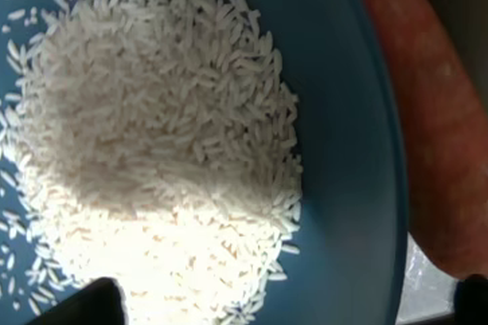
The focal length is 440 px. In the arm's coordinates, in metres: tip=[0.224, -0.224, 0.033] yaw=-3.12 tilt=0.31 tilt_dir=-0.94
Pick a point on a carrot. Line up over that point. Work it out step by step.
Carrot: at (468, 234)
Spot straight below the gripper: (302, 243)
Gap right in the image ≈ 0.041 m
Gap up in the image ≈ 0.011 m
Image right, in the arm's axes = (cos(yaw), sin(yaw)) = (cos(-3.12), sin(-3.12)) = (-1.000, -0.022)
Image up, in the arm's axes = (-sin(yaw), cos(yaw)) = (0.022, -1.000)
Move = gap right · image right + gap up · image up = 0.041 · (-1.000, -0.022) + 0.011 · (0.022, -1.000) = (-0.041, -0.012) m
New position = tip + move = (0.224, -0.224) + (-0.041, -0.012) = (0.183, -0.236) m
Length of the move = √((-0.041)² + (-0.012)²) = 0.043 m
Lined up already (within 0.02 m)? 0.043 ≥ 0.02, so no
